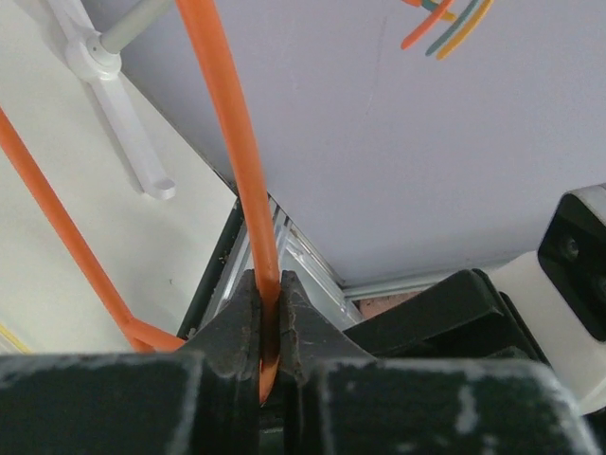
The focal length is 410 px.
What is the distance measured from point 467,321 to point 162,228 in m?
0.43

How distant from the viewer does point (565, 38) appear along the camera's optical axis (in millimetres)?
443

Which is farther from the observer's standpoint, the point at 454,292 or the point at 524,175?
the point at 524,175

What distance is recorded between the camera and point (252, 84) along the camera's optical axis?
562 millimetres

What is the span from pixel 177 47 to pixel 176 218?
0.23 meters

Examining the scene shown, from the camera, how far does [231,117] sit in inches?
3.96

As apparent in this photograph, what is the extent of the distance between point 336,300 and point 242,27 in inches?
20.92

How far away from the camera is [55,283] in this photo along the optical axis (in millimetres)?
386

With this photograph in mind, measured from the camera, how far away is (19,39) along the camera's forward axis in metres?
0.41

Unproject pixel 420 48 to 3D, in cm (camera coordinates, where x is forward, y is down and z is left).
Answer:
(48.0, -20.7, -13.6)

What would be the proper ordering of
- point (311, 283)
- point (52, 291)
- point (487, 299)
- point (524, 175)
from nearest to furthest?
point (487, 299) → point (52, 291) → point (524, 175) → point (311, 283)

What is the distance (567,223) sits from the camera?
149mm

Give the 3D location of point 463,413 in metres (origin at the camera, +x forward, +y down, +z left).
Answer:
(0.032, 0.014, -0.012)

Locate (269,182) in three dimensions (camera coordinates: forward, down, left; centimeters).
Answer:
(69.5, -7.7, 5.8)

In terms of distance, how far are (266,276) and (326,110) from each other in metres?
0.49

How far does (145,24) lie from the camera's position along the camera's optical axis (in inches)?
16.45

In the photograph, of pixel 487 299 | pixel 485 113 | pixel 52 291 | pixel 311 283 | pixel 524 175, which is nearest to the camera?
pixel 487 299

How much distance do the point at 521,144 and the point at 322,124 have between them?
0.860 feet

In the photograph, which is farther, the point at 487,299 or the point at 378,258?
the point at 378,258

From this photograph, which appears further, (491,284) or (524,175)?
(524,175)

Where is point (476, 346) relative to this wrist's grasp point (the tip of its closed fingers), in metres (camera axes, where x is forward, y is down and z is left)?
(0.014, 0.028, -0.079)

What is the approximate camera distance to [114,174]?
0.47 m

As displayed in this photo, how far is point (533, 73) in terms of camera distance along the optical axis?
1.557 feet

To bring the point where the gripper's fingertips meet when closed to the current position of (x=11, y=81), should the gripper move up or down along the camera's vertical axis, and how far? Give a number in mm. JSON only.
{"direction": "up", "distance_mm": 168}

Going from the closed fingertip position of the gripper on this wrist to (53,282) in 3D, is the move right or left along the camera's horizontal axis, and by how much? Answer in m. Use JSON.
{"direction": "left", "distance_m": 0.236}

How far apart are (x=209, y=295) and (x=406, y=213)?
344 millimetres

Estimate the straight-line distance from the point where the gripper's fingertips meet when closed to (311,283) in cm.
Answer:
62.0
